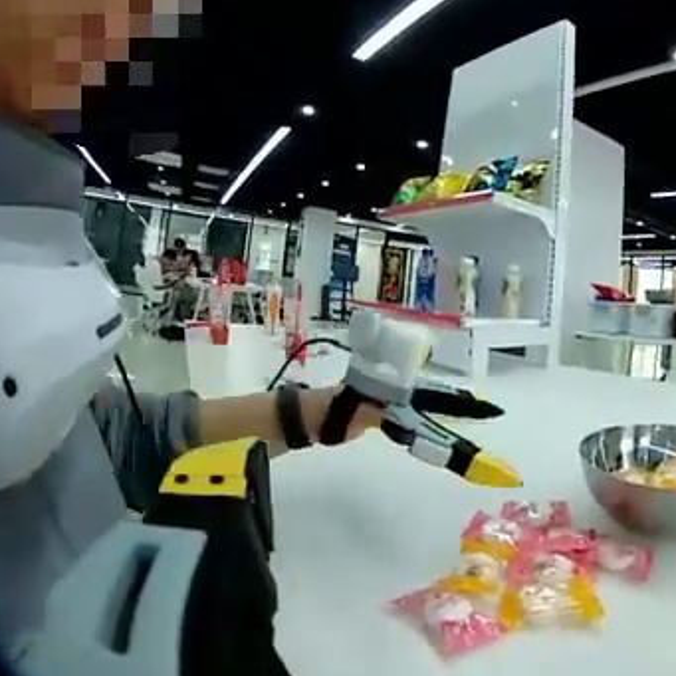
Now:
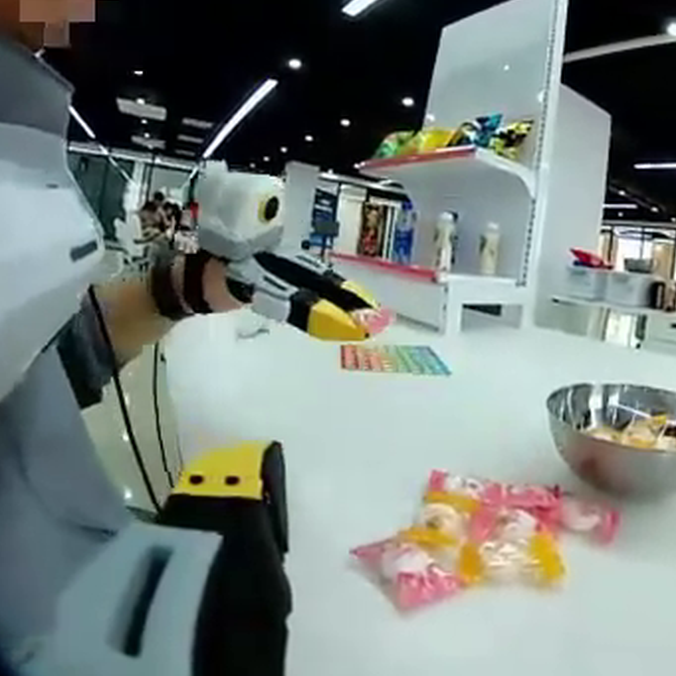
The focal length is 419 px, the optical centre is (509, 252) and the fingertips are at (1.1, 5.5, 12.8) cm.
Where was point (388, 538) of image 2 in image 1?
[428, 587]
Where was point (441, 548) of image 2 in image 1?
[481, 595]
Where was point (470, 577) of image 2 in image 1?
[512, 622]
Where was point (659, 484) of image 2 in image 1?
out of view
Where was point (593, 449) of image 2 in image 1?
[627, 492]
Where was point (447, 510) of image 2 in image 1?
[486, 559]
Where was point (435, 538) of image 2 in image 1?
[474, 585]
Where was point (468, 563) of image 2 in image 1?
[509, 609]
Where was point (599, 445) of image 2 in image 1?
[633, 488]
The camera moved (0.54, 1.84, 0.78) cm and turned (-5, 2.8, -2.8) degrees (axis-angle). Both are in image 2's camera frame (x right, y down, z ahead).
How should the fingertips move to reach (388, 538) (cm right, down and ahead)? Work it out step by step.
In image 1: (428, 587)
Lens distortion: too large to triangulate
Estimated depth ≈ 26.3 cm
Right of the camera ≈ -9.5 cm
Down from the camera ≈ 22.5 cm
From the fingertips = (right, down, depth) − fingertips = (-9.5, 22.5, 26.3) − (1.1, 5.5, 12.8) = (-10.6, 17.0, 13.5) cm
Between the fingers? no
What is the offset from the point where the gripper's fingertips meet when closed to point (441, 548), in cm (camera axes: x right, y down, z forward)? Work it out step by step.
In image 1: (481, 595)
Lens distortion: too large to triangulate
Estimated depth ≈ 25.2 cm
Right of the camera ≈ -5.1 cm
Down from the camera ≈ 22.1 cm
From the fingertips = (right, down, depth) − fingertips = (-5.1, 22.1, 25.2) − (1.1, 5.5, 12.8) = (-6.2, 16.6, 12.4) cm
Between the fingers? no
